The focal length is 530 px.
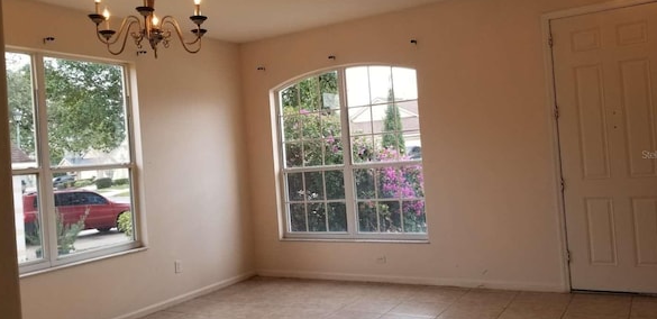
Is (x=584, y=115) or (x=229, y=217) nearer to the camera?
(x=584, y=115)

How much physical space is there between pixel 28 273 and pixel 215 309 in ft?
5.15

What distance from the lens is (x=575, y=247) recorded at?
4.46 m

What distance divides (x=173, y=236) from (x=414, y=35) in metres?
3.06

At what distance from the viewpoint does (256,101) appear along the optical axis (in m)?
6.10

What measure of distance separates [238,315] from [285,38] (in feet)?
9.81

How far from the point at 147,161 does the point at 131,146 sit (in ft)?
0.65

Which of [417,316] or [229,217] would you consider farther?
[229,217]

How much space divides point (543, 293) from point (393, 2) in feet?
9.47

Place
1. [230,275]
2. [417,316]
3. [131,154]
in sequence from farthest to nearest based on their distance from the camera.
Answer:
1. [230,275]
2. [131,154]
3. [417,316]

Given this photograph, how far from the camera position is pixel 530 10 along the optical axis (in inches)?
180

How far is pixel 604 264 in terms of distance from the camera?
4359mm

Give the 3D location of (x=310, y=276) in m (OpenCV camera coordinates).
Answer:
(-0.20, 1.28, 5.81)

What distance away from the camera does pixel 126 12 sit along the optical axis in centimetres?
465

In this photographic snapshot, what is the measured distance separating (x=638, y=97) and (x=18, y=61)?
4.86 metres

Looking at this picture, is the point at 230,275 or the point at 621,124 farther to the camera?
the point at 230,275

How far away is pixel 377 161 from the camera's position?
5.52m

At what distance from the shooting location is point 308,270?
585 cm

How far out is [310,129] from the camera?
5.93m

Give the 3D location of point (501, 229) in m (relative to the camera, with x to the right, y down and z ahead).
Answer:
(1.56, 0.63, 4.78)

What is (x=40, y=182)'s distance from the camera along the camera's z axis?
416 centimetres

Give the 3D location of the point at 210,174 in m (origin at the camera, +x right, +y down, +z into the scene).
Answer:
(-1.26, 0.16, 5.67)

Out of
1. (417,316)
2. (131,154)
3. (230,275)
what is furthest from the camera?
(230,275)
